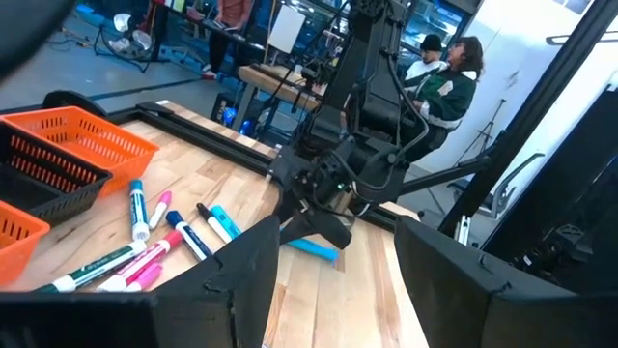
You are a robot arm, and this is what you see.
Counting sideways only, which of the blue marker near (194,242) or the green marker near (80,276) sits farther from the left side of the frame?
the blue marker
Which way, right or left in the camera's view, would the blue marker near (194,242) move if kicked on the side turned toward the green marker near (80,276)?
right
